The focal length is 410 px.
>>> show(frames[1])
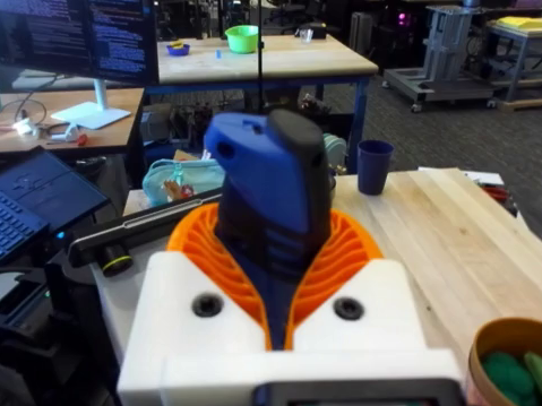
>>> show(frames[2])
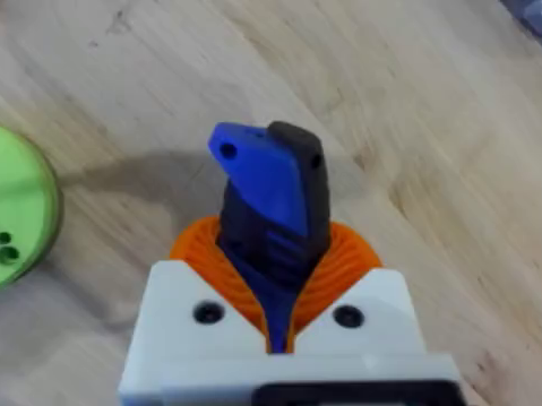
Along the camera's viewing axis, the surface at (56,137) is 0.22m out.
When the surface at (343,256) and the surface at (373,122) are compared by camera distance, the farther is the surface at (373,122).
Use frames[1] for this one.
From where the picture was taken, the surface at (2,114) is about 1.62m away.
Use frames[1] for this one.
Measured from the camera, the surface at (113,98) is 1.79m away.
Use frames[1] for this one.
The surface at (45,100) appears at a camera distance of 1.76m.
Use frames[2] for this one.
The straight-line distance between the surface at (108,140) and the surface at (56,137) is 0.03m.
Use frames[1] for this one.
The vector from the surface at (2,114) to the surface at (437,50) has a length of 3.85m.
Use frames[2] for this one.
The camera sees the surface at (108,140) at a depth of 0.23m.
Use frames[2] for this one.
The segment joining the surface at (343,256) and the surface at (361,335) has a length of 0.04m.
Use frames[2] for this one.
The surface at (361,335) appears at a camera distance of 0.13m.
